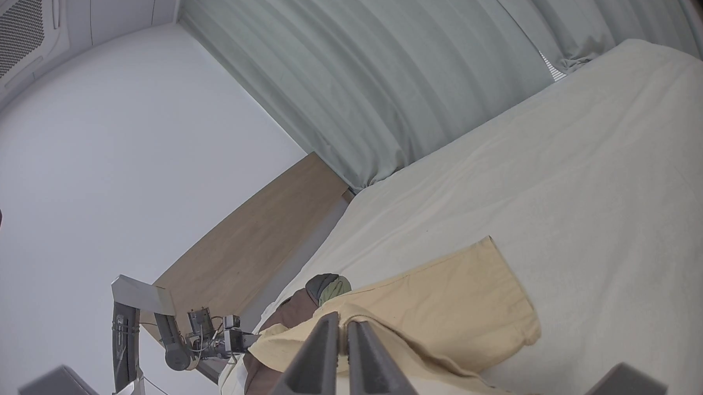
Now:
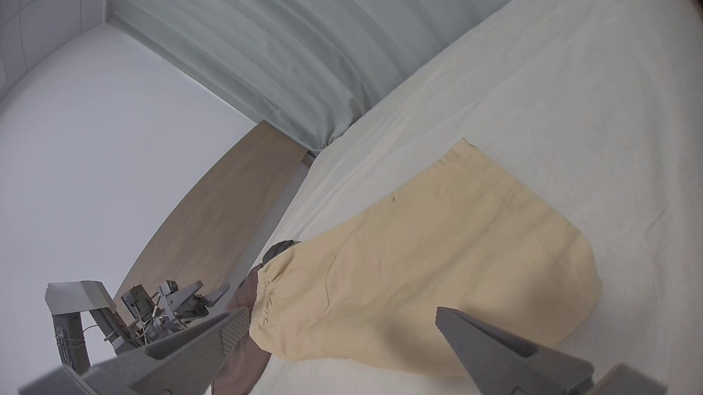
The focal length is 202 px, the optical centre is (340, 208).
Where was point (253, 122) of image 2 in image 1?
[304, 151]
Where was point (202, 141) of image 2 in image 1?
[257, 161]
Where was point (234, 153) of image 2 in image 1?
[284, 178]
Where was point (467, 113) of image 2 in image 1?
[498, 210]
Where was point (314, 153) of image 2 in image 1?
[354, 191]
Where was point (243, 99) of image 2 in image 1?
[299, 129]
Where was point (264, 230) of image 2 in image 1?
[302, 253]
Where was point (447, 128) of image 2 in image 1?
[481, 218]
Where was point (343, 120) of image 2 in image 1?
[387, 167]
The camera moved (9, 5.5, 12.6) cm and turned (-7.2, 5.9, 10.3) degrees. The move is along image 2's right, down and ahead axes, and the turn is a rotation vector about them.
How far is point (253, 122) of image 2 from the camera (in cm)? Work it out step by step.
Match in image 1: (304, 151)
Lens distortion: too large to triangulate
Depth by eye ≈ 131.2 cm
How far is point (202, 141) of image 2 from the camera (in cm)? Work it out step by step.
Match in image 1: (257, 161)
Lens distortion: too large to triangulate
Depth by eye ≈ 105.7 cm
